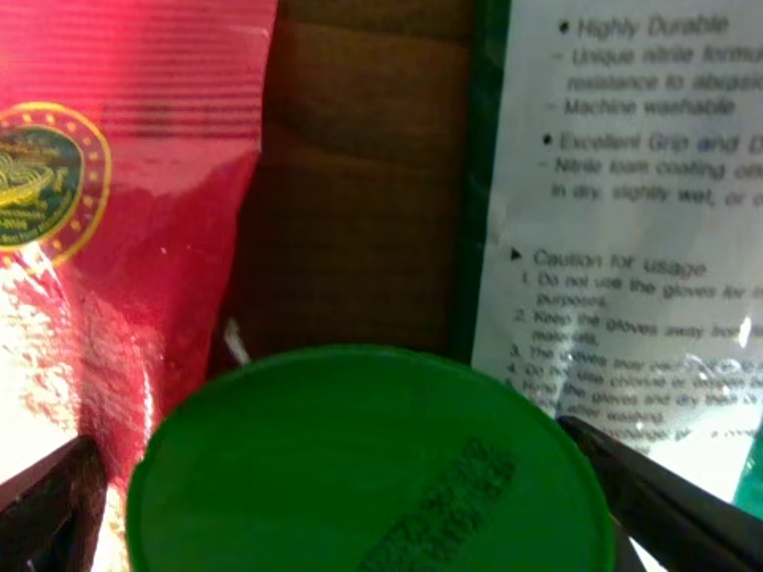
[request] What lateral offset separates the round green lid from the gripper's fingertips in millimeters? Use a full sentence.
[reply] I need to move sideways to line up with the round green lid, and the move is 6 millimetres right.
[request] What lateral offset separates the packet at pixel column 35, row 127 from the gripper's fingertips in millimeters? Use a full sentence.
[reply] I need to move sideways to line up with the packet at pixel column 35, row 127, and the move is 42 millimetres left.
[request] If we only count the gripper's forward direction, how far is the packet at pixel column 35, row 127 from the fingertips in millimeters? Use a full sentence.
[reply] To be level with the packet at pixel column 35, row 127, the gripper must still advance 8 millimetres.
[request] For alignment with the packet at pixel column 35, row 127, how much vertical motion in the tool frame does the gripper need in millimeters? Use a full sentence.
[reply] The gripper-frame vertical offset from the gripper line to the packet at pixel column 35, row 127 comes out to 60 millimetres up.
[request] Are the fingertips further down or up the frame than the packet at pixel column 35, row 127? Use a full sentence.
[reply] The fingertips are further down in the frame.
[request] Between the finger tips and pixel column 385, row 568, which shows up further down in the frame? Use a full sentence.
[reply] Pixel column 385, row 568 is further down in the frame.
